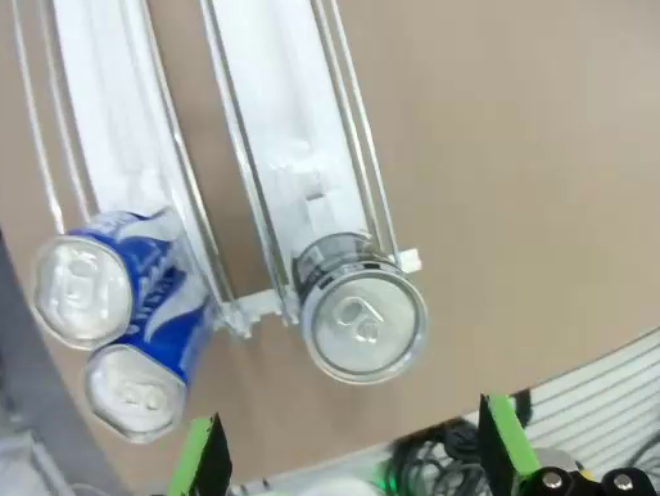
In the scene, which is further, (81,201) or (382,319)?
(81,201)

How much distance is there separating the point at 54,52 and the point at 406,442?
54.0 centimetres

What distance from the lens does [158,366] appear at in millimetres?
193

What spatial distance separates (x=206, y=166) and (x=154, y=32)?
0.348 ft

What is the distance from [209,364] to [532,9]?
0.38m

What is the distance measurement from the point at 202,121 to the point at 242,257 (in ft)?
0.33

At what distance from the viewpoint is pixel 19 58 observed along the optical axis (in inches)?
11.00

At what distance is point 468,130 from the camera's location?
0.33 meters

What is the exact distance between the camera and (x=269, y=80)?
0.30m

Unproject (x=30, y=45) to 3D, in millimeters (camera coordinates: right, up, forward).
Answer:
(-226, 158, 279)

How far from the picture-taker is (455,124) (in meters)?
0.33

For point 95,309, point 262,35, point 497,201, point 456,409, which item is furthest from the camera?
point 456,409

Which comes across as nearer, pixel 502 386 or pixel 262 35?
pixel 262 35

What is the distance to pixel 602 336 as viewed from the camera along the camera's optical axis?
1.272 ft

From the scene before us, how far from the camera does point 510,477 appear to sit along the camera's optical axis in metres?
0.10

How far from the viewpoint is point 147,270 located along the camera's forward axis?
0.21 m

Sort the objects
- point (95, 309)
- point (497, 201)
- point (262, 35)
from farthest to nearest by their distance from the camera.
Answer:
point (497, 201) > point (262, 35) > point (95, 309)

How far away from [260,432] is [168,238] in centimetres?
18.7

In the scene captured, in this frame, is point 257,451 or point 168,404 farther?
point 257,451

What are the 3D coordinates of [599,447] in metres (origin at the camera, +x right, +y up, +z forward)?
(0.423, -0.305, 0.595)

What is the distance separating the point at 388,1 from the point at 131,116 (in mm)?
200

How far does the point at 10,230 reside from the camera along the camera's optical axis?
303 millimetres

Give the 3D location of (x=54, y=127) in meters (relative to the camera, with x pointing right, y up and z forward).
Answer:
(-0.202, 0.092, 0.294)
